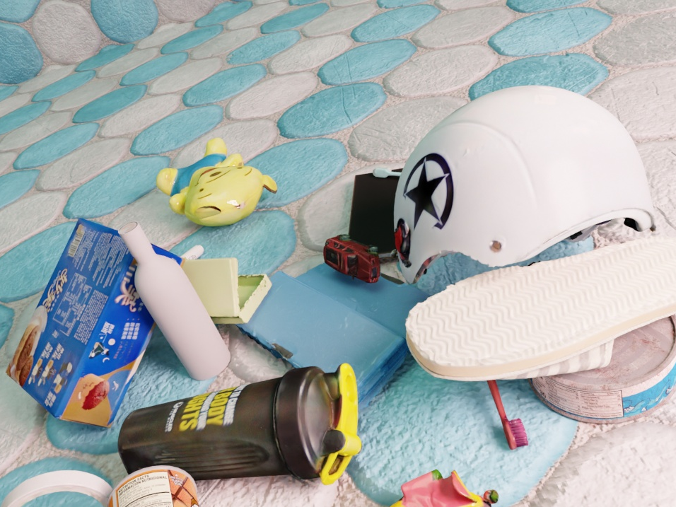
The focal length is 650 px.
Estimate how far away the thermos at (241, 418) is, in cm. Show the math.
Opposite edges: (118, 441), (357, 422)
Real size across the view ≈ 21.7 cm
Size in pixels = √((357 − 118)² + (441 − 422)²) = 240 px
Depth = focal length × real size ÷ size in pixels = 650 × 21.7 ÷ 240 = 58.8 cm
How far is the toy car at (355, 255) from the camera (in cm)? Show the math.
Opposite edges: (325, 244), (380, 273)
Real size across the view ≈ 7.3 cm
Size in pixels = √((380 − 325)² + (273 − 244)²) = 62 px
Depth = focal length × real size ÷ size in pixels = 650 × 7.3 ÷ 62 = 76.5 cm
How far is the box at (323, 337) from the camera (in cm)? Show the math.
Opposite edges: (270, 278), (405, 359)
Real size across the view ≈ 17.4 cm
Size in pixels = √((405 − 270)² + (359 − 278)²) = 157 px
Depth = focal length × real size ÷ size in pixels = 650 × 17.4 ÷ 157 = 72.0 cm
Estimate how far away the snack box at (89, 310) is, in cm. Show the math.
Opposite edges: (122, 238), (44, 407)
Real size across the view ≈ 21.4 cm
Size in pixels = √((122 − 44)² + (407 − 238)²) = 186 px
Depth = focal length × real size ÷ size in pixels = 650 × 21.4 ÷ 186 = 74.8 cm
